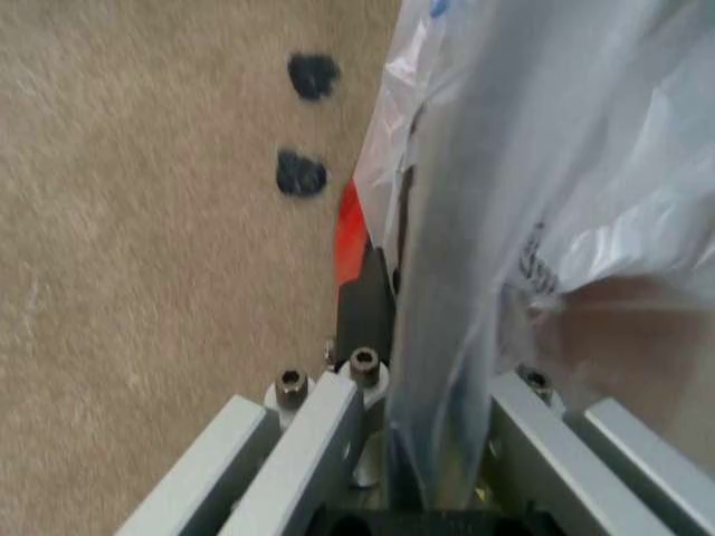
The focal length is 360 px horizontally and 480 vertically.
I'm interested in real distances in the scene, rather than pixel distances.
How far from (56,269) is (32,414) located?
11.5 centimetres

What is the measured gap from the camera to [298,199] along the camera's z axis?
16.78 inches

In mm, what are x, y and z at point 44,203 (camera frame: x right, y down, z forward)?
(-346, -58, 398)

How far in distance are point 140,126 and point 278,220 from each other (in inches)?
7.14

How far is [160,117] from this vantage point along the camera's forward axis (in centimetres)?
42.2

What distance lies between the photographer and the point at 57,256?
39.3 cm

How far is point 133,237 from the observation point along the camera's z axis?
0.403 meters

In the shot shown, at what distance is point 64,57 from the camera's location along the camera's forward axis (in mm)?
419

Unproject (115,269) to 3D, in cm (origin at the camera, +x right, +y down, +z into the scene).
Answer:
(-26.5, -0.3, 39.7)

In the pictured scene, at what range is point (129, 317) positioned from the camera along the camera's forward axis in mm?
392

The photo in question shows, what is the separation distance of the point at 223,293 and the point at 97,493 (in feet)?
0.642

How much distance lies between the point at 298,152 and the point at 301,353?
178mm

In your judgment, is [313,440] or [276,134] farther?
[276,134]

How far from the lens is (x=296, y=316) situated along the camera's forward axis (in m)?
0.410

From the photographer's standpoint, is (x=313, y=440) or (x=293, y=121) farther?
(x=293, y=121)

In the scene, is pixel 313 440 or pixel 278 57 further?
pixel 278 57

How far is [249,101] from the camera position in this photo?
43.4 cm

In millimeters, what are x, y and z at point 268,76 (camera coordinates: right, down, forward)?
(-106, -180, 440)

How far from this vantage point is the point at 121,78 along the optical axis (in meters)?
0.423

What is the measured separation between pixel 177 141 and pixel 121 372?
203mm

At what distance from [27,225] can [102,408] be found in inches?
6.86
